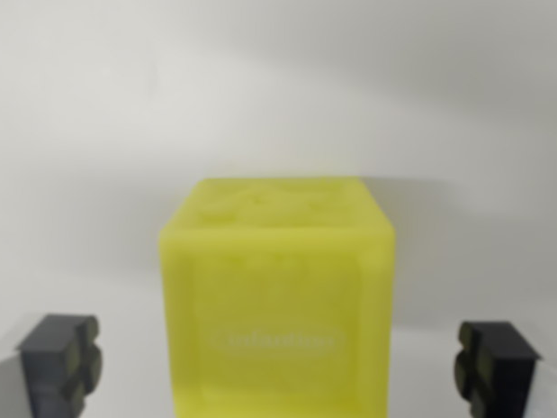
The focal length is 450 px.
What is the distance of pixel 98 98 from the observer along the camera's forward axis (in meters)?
0.145

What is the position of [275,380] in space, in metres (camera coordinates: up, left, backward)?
(-0.044, 0.001, -0.118)

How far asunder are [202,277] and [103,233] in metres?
0.064

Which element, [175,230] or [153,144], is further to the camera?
[153,144]

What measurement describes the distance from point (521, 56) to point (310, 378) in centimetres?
11.5

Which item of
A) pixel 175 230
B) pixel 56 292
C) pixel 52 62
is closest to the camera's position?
pixel 175 230

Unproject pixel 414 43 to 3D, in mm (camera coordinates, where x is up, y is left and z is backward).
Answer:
(51, -42, -140)

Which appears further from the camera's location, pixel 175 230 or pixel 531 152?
pixel 531 152

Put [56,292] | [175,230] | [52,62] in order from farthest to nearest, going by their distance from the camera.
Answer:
[56,292], [52,62], [175,230]

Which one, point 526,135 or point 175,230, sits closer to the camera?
point 175,230

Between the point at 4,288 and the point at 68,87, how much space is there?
0.076m

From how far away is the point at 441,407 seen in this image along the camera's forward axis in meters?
0.179

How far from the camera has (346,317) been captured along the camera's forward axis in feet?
0.375

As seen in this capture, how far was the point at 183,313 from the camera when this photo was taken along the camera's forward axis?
11.4cm

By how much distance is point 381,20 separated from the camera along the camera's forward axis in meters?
0.139

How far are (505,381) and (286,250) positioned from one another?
0.053 metres

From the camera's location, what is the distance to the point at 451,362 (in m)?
0.173

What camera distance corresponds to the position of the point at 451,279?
0.163 metres

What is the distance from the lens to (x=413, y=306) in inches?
6.54

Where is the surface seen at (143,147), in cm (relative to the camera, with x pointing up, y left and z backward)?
(2.0, 4.4, -15.0)

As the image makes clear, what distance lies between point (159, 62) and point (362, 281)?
0.091 m

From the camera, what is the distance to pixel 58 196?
155 millimetres

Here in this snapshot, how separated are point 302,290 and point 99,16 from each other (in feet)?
0.333
